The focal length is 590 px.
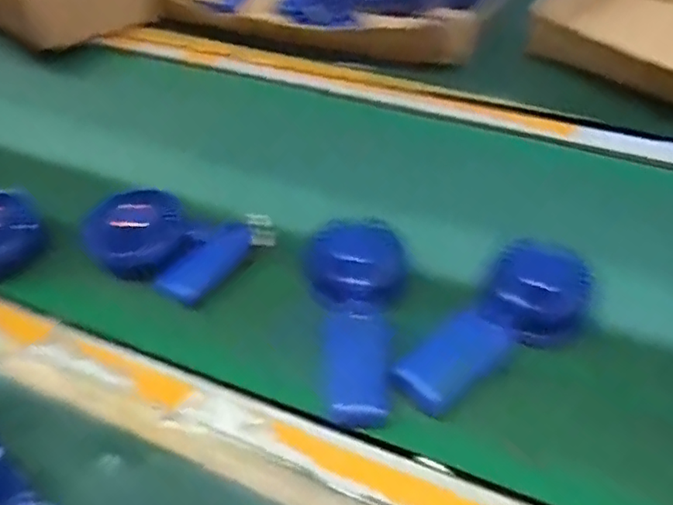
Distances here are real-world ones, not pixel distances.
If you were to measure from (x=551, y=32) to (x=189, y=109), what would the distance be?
19.88 inches

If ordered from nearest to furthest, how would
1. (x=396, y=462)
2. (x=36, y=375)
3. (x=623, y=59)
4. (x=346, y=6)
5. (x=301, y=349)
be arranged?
1. (x=396, y=462)
2. (x=36, y=375)
3. (x=301, y=349)
4. (x=623, y=59)
5. (x=346, y=6)

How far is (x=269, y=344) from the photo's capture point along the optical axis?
60.6cm

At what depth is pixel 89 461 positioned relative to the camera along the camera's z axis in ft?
1.312

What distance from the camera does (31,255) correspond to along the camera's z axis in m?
0.528

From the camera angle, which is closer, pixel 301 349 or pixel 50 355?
pixel 50 355

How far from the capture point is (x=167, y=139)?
0.877 m

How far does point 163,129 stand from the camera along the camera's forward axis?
0.872 meters

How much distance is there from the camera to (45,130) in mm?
803

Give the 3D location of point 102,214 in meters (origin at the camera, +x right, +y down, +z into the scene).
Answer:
(-0.202, -0.033, 0.512)

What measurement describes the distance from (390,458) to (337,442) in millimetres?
37

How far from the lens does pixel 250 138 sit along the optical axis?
2.480ft

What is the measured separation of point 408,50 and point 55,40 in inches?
19.56

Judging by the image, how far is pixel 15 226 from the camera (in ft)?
1.729

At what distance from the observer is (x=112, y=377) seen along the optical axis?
1.446 feet

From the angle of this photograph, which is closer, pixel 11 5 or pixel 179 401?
pixel 179 401

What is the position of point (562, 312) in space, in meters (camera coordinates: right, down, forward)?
(0.173, 0.046, 0.452)

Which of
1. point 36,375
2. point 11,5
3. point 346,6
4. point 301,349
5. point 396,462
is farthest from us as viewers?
point 346,6

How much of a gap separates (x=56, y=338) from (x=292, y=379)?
9.33 inches

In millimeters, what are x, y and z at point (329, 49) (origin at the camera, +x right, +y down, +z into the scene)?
(-10, -276, 804)

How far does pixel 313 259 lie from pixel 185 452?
18.8 centimetres

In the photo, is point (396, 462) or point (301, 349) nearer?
point (396, 462)

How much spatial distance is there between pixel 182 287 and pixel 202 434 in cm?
13.6
